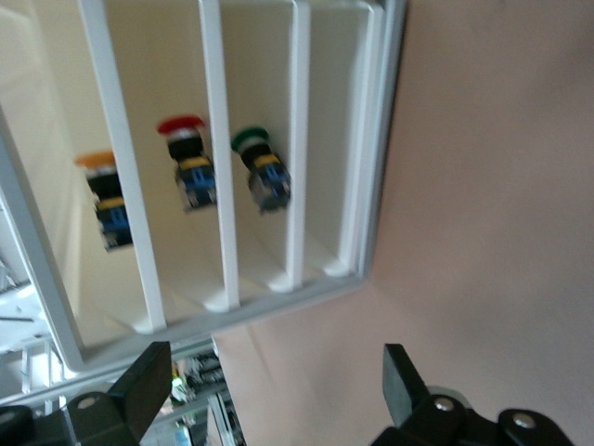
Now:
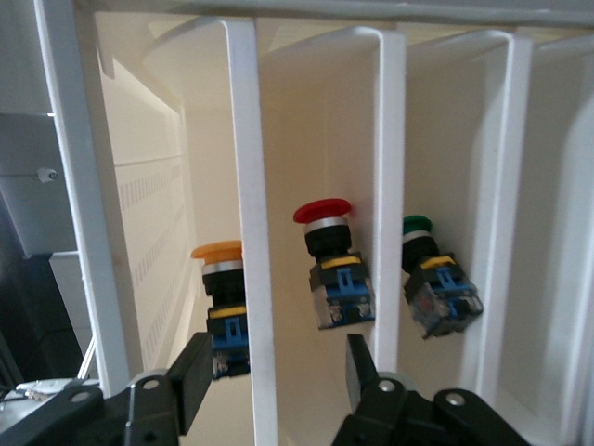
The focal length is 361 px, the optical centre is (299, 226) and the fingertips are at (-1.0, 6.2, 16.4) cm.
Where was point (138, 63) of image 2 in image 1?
out of view
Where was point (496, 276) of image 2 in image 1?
[297, 168]
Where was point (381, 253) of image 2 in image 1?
[217, 160]
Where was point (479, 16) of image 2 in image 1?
out of view
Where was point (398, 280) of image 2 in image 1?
[231, 178]
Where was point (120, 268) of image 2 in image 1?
[19, 173]
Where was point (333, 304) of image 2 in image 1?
[191, 193]
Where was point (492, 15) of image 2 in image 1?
out of view
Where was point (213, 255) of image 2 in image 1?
[92, 161]
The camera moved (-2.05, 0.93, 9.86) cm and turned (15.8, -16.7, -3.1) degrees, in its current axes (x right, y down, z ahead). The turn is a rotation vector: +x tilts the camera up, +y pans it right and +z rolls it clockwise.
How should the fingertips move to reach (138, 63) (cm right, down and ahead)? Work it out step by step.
In image 1: out of view, so can't triangulate
Estimated depth ≈ 19.9 cm
Right of the camera ≈ -9.0 cm
Down from the camera ≈ -9.1 cm
Offset = (right, down, depth) - fingertips = (-9.0, -9.1, 19.9) - (-1.0, 6.2, 16.4) = (-8.0, -15.3, 3.5) cm
If I closed now, would that point be between the fingertips? no
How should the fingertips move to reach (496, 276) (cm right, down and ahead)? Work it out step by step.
In image 1: (297, 168)
Lens distortion: small
Without the rotation = (297, 168) rotated by (-15.8, 16.7, 3.1) degrees = (406, 272)
Disparity in x = 406 - 496 = -90 px
Pixels from centre = 406 - 299 = 107 px
Depth = (focal length · move right - pixels from centre · move ahead) / disparity = (361 · (-2.05) - 107 · 9.86) / (-90) = (-740.05 - 1055.02) / (-90) = -1795.07 / (-90) = 19.9 cm
Right of the camera = (x - centre x) · depth / focal length = (496 - 299) · 19.9 / 361 = 10.9 cm
Down from the camera = (y - centre y) · depth / focal length = (276 - 226) · 19.9 / 361 = 2.8 cm
Offset = (right, down, depth) - fingertips = (10.9, 2.8, 19.9) - (-1.0, 6.2, 16.4) = (11.9, -3.4, 3.5) cm
If I closed now, would that point be between the fingertips? no
